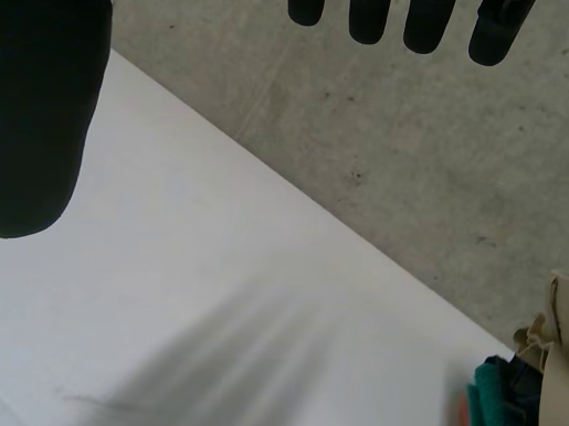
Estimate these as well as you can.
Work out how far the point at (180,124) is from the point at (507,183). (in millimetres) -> 486 millimetres
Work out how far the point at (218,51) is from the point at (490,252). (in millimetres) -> 539 millimetres
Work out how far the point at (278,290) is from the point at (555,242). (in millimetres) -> 415 millimetres
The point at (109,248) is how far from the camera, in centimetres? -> 34.5 centimetres
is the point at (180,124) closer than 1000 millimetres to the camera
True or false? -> True
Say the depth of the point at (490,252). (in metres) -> 0.631 metres
